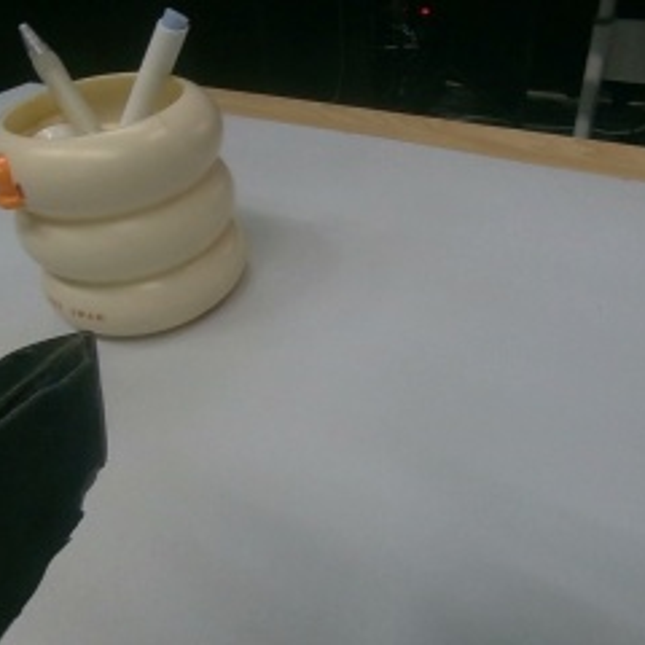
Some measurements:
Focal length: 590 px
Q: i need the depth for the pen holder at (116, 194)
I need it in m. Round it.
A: 0.23 metres
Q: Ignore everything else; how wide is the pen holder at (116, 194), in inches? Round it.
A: 4 inches
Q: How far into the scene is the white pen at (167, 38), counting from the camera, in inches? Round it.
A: 10 inches
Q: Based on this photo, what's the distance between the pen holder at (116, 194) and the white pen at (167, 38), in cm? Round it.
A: 8 centimetres
